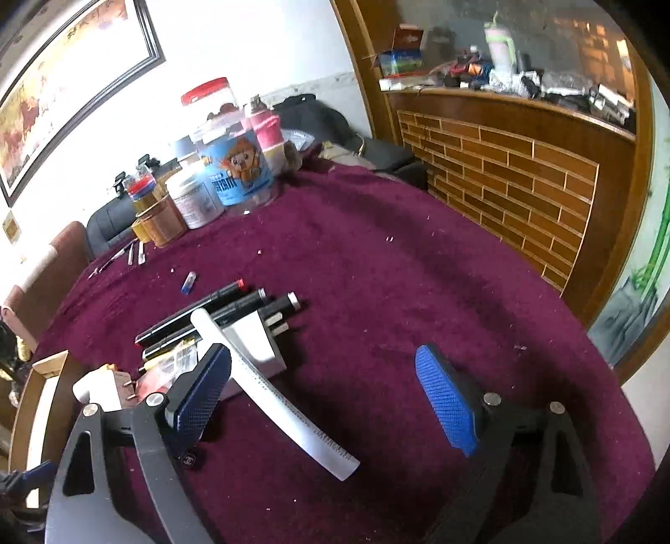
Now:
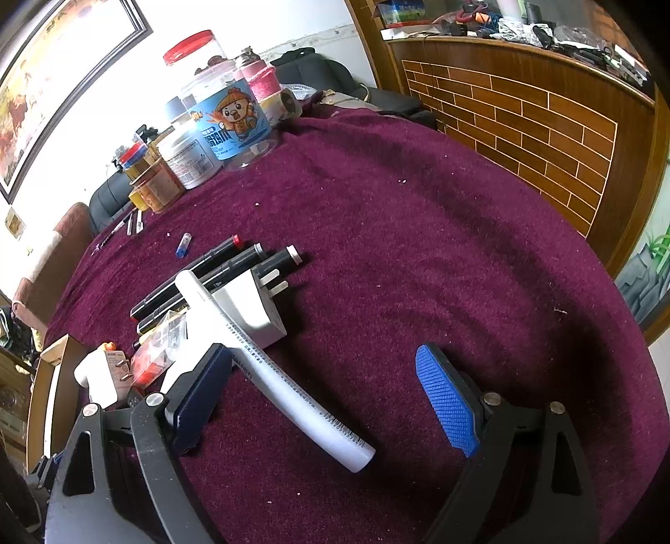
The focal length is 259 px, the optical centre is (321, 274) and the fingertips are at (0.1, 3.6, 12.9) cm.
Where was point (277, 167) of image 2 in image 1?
[278, 218]
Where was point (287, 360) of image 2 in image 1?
[286, 388]
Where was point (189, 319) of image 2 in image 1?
[199, 348]
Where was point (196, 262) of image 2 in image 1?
[203, 300]
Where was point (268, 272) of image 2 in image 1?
[272, 315]
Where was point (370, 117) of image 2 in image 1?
[365, 177]
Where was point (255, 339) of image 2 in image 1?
[260, 369]
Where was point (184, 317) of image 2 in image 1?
[194, 347]
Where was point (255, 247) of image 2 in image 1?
[259, 292]
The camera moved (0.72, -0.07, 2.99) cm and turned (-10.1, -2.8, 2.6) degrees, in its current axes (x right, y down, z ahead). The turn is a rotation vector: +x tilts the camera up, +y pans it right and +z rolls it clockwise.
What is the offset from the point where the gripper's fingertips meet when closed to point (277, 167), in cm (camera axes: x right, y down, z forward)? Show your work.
In image 1: (278, 218)
Lens distortion: small
With the camera's turn undone = (278, 218) rotated by (10.1, 2.8, -2.6) degrees = (285, 170)
Shift in x = 285 - 277 = 8 px, too small to triangulate
Estimated depth: about 30.3 cm
Right of the camera: about -5.5 cm
Down from the camera: about -13.6 cm
Offset = (right, down, depth) - fingertips = (-5.5, -13.6, 30.3) - (0.1, 3.6, 12.9) = (-5.6, -17.2, 17.4) cm
Between the fingers? no
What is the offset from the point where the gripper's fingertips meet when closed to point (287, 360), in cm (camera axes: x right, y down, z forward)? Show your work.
In image 1: (286, 388)
Lens distortion: too large to triangulate
Estimated depth: about 14.2 cm
Right of the camera: about -2.0 cm
Down from the camera: about 4.9 cm
Offset = (right, down, depth) - fingertips = (-2.0, 4.9, 14.2) - (0.1, 3.6, 12.9) = (-2.1, 1.3, 1.3) cm
Between the fingers? maybe
